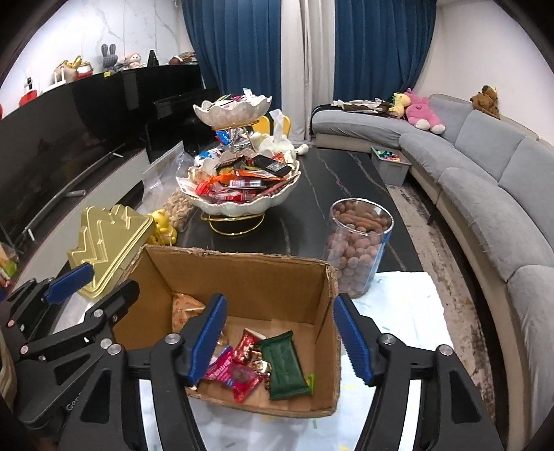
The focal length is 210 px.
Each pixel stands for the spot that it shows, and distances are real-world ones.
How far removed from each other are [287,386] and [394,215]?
50.1 centimetres

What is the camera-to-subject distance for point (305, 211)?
54.4 centimetres

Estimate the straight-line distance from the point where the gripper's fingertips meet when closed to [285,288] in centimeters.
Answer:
12.0

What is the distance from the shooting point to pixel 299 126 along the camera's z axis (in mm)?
2191

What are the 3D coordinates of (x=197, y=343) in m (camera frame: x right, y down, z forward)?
(-0.033, 0.042, 0.074)

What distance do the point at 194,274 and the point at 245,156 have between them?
0.382 meters

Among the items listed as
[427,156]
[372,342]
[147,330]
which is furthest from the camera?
[427,156]

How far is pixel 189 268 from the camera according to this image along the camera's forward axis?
249 mm

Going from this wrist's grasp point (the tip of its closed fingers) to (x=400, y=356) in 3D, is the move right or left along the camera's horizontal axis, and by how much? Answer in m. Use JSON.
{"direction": "right", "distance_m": 0.045}

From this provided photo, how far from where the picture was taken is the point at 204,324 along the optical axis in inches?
3.40

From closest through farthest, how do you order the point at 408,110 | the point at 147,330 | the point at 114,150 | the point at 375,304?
the point at 147,330, the point at 375,304, the point at 114,150, the point at 408,110

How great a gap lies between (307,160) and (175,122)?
1.419 metres

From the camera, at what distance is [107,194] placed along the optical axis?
3.349 feet

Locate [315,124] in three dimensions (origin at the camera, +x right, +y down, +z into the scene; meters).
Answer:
(0.294, -0.959, 1.596)

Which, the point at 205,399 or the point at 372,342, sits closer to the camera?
the point at 372,342

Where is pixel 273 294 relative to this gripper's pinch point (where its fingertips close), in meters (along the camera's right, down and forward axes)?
(-0.010, 0.032, 0.130)

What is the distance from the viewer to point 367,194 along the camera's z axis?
0.607m

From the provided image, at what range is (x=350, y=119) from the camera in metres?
1.497

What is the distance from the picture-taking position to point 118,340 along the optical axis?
172mm

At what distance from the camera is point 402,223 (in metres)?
0.501

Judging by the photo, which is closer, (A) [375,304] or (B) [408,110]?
(A) [375,304]

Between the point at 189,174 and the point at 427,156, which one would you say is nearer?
the point at 189,174

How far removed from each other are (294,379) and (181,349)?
0.210 m

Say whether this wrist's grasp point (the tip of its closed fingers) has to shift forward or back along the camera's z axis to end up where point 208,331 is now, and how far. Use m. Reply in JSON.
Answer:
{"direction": "back", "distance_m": 0.044}

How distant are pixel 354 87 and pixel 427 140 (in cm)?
122.9

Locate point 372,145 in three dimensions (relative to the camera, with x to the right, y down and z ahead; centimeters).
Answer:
(77.0, -78.4, 155.3)

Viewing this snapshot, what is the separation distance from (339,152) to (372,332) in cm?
93.6
